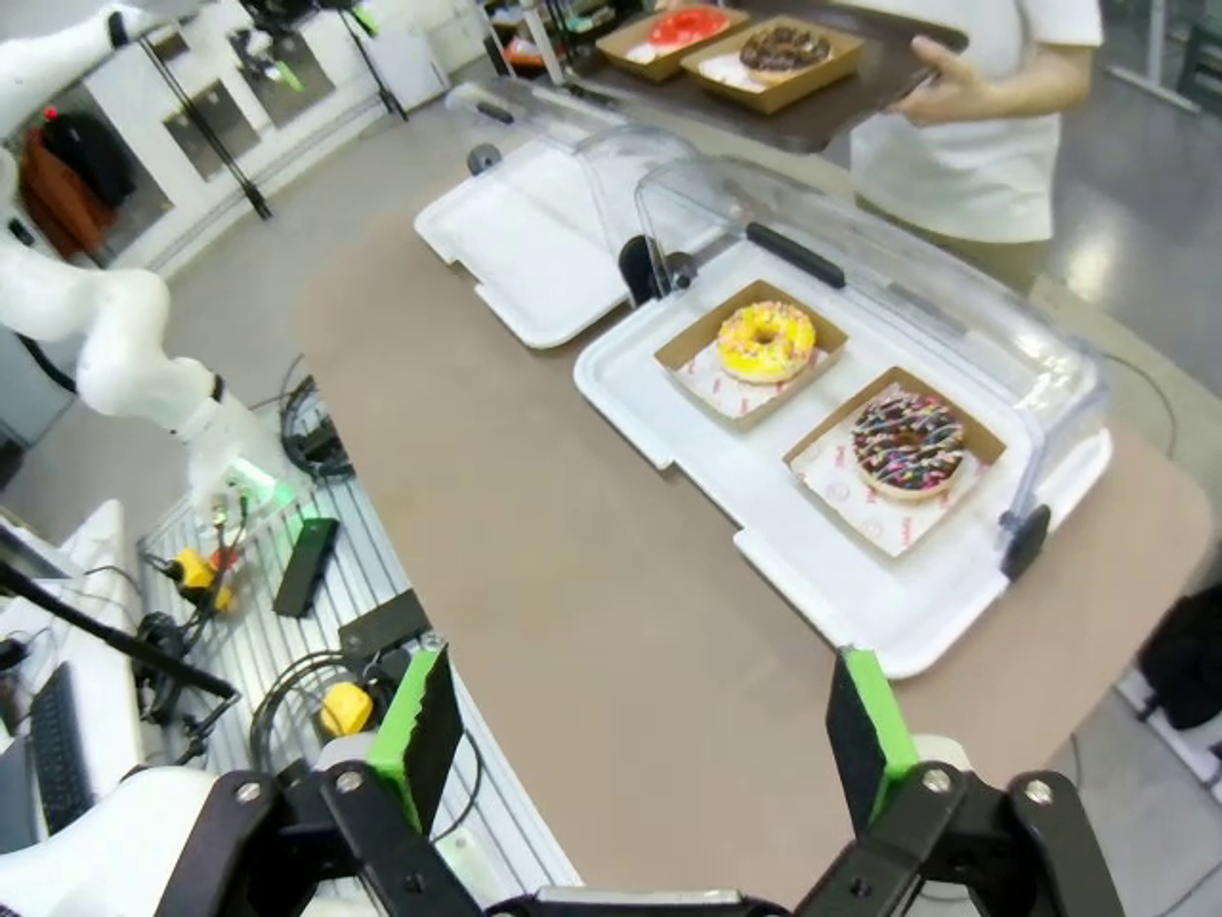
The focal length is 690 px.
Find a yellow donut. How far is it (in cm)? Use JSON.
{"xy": [766, 342], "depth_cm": 64.6}
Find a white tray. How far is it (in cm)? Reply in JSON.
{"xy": [905, 606], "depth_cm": 47.8}
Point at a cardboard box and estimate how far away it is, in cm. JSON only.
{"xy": [842, 65], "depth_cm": 53.6}
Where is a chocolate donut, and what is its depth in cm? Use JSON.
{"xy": [905, 434], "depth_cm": 52.3}
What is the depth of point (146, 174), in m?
3.12
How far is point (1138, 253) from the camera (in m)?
1.59
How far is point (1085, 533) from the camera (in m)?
0.47
